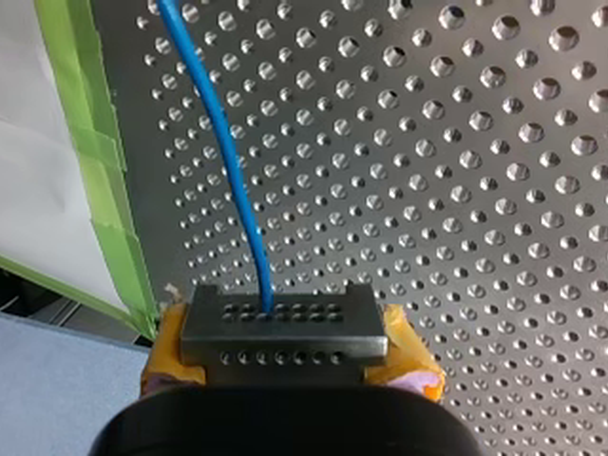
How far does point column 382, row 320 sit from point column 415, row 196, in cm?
17.4 cm
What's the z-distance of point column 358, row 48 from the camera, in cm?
24.9 cm
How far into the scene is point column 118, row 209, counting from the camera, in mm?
411 mm
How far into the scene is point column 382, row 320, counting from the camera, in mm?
119 mm
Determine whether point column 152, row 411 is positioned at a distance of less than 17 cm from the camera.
yes
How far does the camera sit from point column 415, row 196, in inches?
11.2 in
